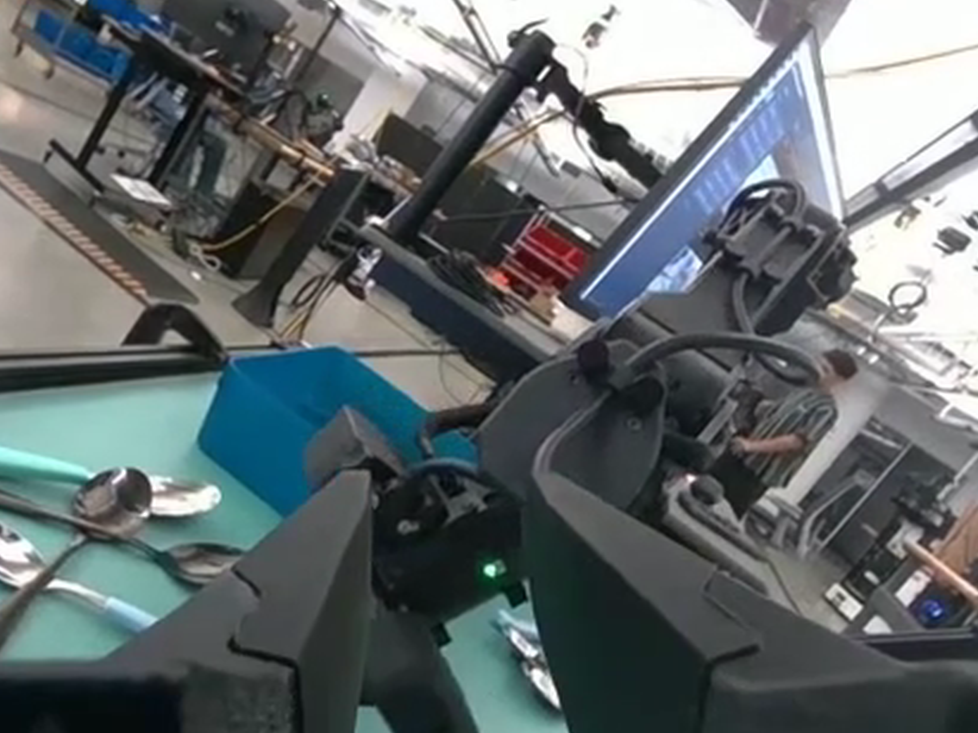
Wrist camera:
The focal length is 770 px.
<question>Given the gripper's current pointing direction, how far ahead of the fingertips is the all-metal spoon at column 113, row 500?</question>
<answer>26.3 cm in the pointing direction.</answer>
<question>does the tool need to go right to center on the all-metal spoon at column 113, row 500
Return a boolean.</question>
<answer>false</answer>
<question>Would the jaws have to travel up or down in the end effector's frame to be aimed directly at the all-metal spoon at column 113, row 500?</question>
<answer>You'd move down.</answer>
